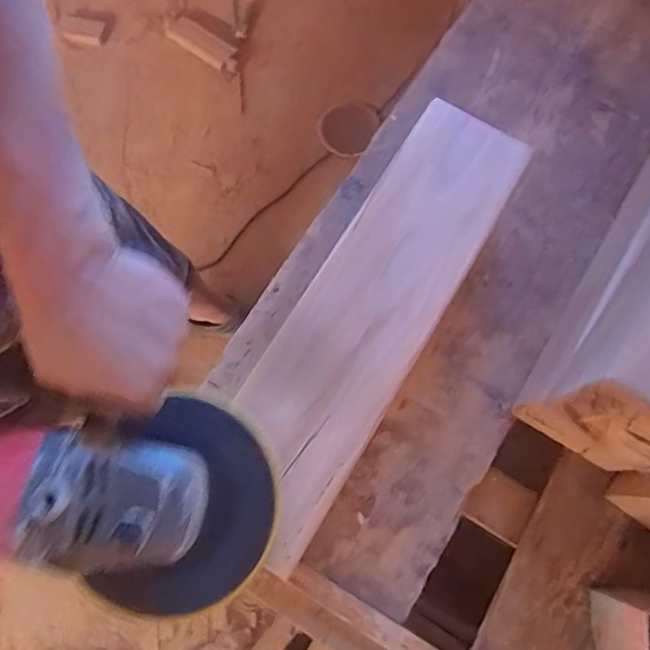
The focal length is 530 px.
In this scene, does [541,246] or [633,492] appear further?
[541,246]

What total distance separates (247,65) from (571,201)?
1.200 metres

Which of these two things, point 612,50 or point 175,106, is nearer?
point 612,50

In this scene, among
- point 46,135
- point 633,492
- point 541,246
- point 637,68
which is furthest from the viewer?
point 637,68

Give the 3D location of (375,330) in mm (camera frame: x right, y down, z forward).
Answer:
(44, 5, 467)

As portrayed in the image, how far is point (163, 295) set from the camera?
35.4cm

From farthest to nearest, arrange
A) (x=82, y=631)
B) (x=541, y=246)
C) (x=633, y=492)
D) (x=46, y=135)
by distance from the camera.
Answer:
(x=82, y=631) > (x=541, y=246) > (x=633, y=492) > (x=46, y=135)

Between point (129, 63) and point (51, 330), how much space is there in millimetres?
1475

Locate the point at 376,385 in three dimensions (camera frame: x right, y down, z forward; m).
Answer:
(0.044, 0.052, 0.457)

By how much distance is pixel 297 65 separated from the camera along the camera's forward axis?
154.8 centimetres

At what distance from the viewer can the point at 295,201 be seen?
1.406m

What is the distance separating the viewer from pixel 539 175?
2.151ft

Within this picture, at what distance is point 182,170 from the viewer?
142.0cm

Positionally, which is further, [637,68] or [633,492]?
[637,68]

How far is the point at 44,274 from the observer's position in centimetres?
31.1

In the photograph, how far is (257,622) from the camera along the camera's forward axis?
44.52 inches

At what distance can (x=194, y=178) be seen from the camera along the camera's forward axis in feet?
4.634

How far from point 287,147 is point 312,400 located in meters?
1.136

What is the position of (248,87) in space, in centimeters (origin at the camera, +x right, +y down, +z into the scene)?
(-21.7, -67.6, 151.1)

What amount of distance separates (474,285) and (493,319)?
46mm

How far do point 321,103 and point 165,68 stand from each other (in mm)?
470

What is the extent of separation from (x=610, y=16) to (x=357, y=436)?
0.708 metres

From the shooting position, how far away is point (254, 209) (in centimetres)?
139.9
